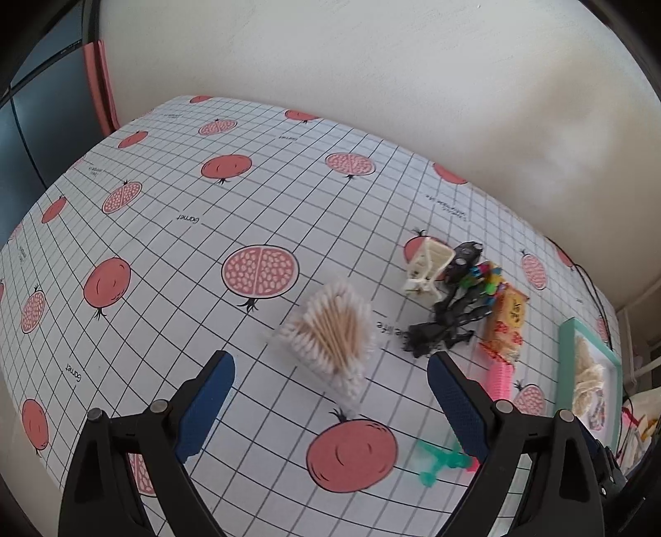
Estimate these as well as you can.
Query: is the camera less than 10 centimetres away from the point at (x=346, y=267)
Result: no
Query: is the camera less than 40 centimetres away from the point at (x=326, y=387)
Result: yes
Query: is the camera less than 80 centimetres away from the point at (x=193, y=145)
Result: yes
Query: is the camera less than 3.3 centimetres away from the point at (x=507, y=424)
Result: no
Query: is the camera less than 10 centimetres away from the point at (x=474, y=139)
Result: no
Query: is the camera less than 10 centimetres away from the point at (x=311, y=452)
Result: no
